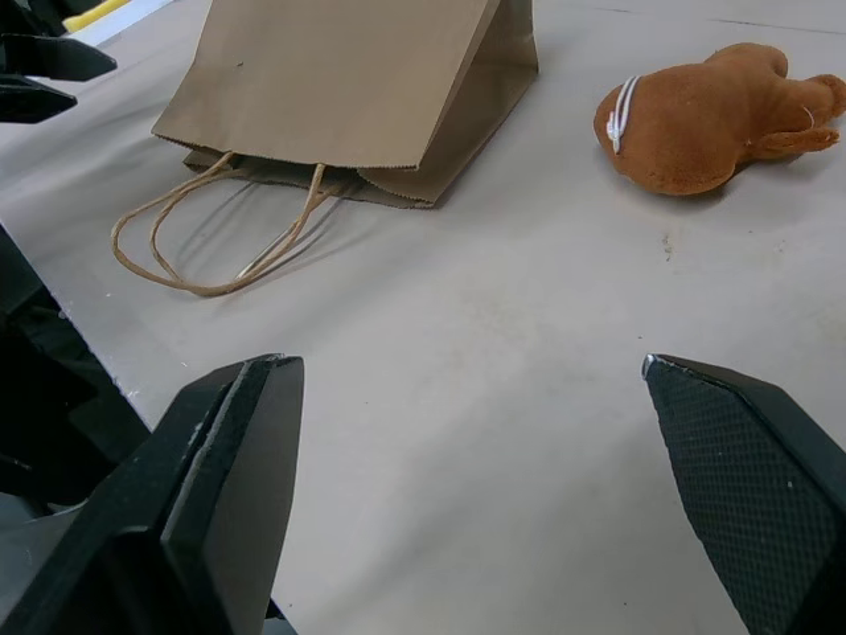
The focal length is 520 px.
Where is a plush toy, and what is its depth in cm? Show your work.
Position in the image: (677, 128)
Opposite edges: (705, 61), (738, 165)
Span in the image = √((738 − 705)² + (165 − 61)²) = 109 px
True span ≈ 4.5 cm
Distance from the camera = focal length × true span / span in the image = 520 × 4.5 / 109 = 21.5 cm
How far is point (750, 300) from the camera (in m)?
0.182
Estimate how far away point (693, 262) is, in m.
0.199
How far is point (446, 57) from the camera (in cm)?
24.5
